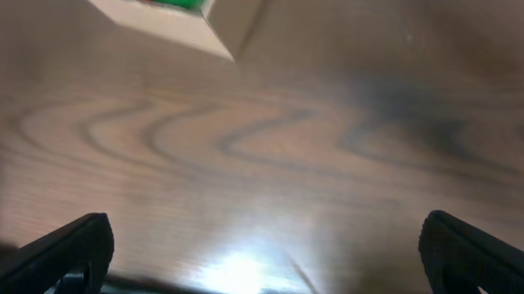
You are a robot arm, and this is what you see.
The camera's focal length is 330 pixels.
Calculate the tool-frame translation, excluding approach, that aligns the gripper with the box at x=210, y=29. Answer in millimetres. Return JSON. Use signs: + is left and down.

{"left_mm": 56, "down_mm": -16}

How far does the hand need to go straight ahead to be even with the box? Answer in millimetres. Return JSON.

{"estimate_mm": 263}

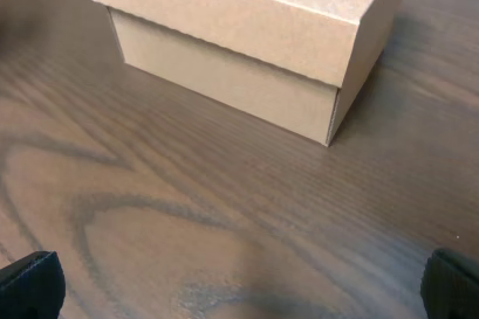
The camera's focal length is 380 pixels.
Calculate the tool-frame translation, excluding approach, that aligns the gripper with the box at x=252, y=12. Answer in millimetres. Return JSON. Count left and down as positive.

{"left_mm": -6, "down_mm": -49}

How far does the hand need to go straight ahead to be even with the box? Answer in millimetres. Return JSON.

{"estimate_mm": 151}

